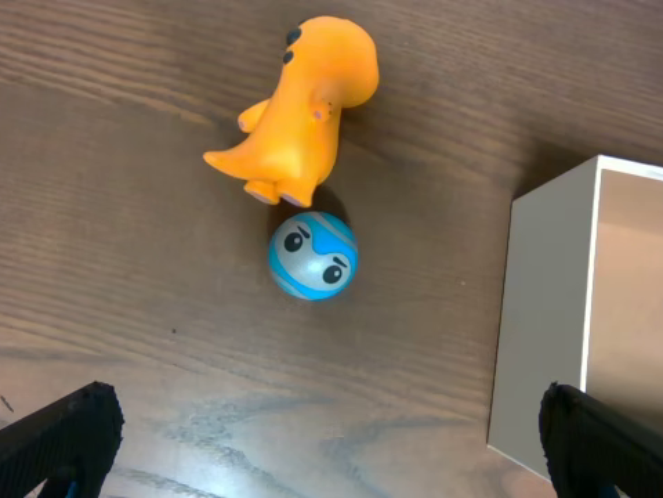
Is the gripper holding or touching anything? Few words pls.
Nothing, it's empty
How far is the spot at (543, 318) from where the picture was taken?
0.283 m
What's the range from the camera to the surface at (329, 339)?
0.324 m
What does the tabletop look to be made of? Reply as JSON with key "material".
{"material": "wood"}
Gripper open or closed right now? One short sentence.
The gripper is open.
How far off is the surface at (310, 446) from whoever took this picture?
0.311 m
